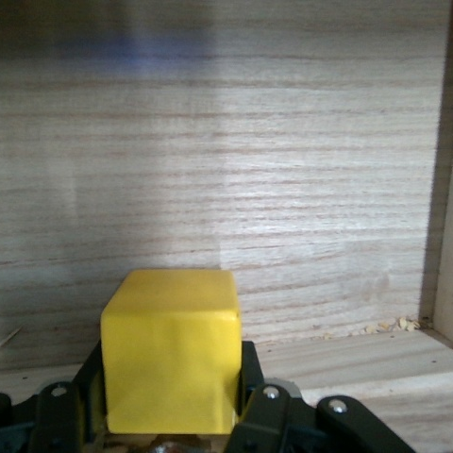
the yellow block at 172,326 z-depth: 12.6 centimeters
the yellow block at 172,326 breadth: 4.8 centimeters
